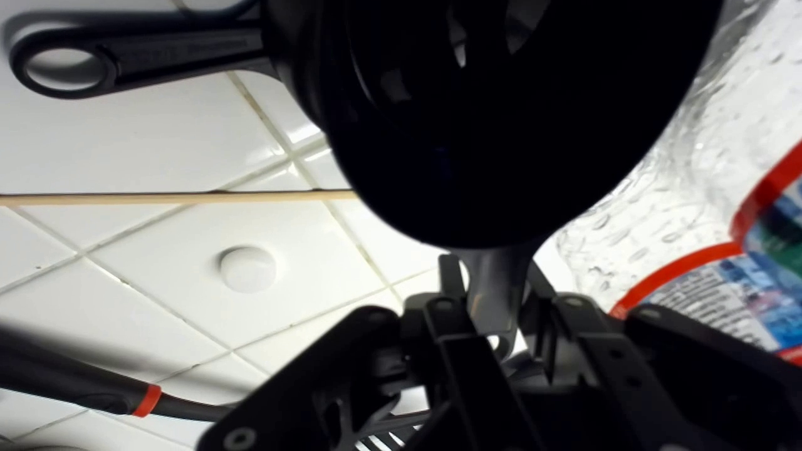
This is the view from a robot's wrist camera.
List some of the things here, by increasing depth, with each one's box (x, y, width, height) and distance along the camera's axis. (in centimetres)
1. black utensil handle: [10, 20, 266, 79], 15.4 cm
2. black utensil handle: [0, 331, 160, 85], 23.6 cm
3. white round cap: [220, 247, 56, 46], 23.8 cm

